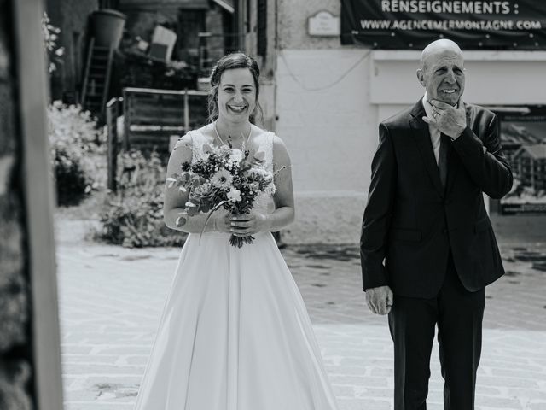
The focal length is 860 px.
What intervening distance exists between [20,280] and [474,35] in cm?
1347

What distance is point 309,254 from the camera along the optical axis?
13055mm

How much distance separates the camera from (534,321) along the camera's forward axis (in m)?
8.26

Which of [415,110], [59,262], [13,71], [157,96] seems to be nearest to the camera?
[13,71]

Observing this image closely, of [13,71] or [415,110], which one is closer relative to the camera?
[13,71]

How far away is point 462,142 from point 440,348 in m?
0.98

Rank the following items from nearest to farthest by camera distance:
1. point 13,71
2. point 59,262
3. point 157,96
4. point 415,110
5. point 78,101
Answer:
point 13,71 < point 415,110 < point 59,262 < point 157,96 < point 78,101

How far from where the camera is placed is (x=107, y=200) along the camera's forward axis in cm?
1445

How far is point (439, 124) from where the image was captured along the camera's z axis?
12.3 ft

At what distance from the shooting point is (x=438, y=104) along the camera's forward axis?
377 centimetres

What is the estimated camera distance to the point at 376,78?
45.5 ft

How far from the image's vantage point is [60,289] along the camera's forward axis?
409 inches

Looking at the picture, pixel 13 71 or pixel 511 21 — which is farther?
pixel 511 21

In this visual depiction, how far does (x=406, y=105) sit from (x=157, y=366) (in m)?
10.4

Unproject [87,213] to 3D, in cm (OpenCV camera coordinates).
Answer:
(-381, 17, 1755)

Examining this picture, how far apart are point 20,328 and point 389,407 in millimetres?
4457

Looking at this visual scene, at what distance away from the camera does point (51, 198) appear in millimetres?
1264

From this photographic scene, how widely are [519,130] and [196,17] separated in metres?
17.2

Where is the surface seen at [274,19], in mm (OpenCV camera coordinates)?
(21, -3019, 13914)

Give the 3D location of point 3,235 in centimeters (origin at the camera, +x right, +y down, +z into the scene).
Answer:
(-37, 4, 117)

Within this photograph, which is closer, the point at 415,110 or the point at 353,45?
the point at 415,110

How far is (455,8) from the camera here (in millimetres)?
13867

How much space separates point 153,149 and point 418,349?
1238 centimetres
